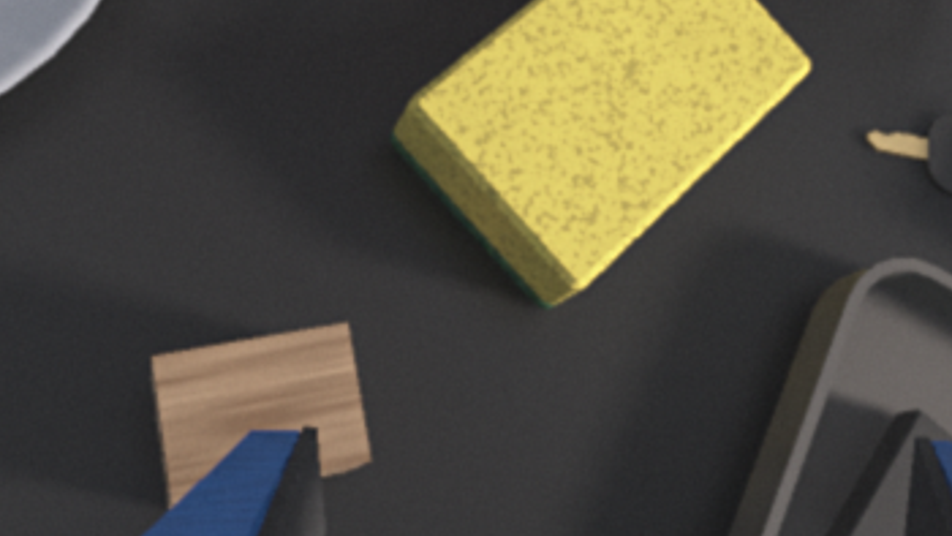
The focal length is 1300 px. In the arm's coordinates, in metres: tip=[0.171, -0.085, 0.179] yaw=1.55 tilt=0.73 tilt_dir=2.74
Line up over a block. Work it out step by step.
Block: at (257, 398)
Where the gripper would land if lowered vertically: (395, 516)
Offset right in the image ≈ -0.039 m
Offset up in the image ≈ 0.023 m
Image right, in the arm's axes = (cos(yaw), sin(yaw)) = (cos(1.55), sin(1.55)) = (0.021, 1.000)
Image up, in the arm's axes = (-sin(yaw), cos(yaw)) = (-1.000, 0.021)
Move = offset right × image right + offset up × image up = -0.039 × (0.021, 1.000) + 0.023 × (-1.000, 0.021) = (-0.024, -0.039) m
New position = tip + move = (0.171, -0.085) + (-0.024, -0.039) = (0.147, -0.124) m
Length of the move = √((-0.024)² + (-0.039)²) = 0.046 m
Lined up before the move (within 0.02 m)? 0.046 ≥ 0.02, so no
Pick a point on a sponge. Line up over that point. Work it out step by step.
Sponge: at (599, 104)
Where the gripper would land if lowered vertically: (395, 516)
Offset right in the image ≈ 0.041 m
Offset up in the image ≈ 0.106 m
Image right, in the arm's axes = (cos(yaw), sin(yaw)) = (cos(1.55), sin(1.55)) = (0.021, 1.000)
Image up, in the arm's axes = (-sin(yaw), cos(yaw)) = (-1.000, 0.021)
Move = offset right × image right + offset up × image up = 0.041 × (0.021, 1.000) + 0.106 × (-1.000, 0.021) = (-0.105, 0.043) m
New position = tip + move = (0.171, -0.085) + (-0.105, 0.043) = (0.066, -0.042) m
Length of the move = √((-0.105)² + 0.043²) = 0.113 m
Lined up before the move (within 0.02 m)? 0.113 ≥ 0.02, so no
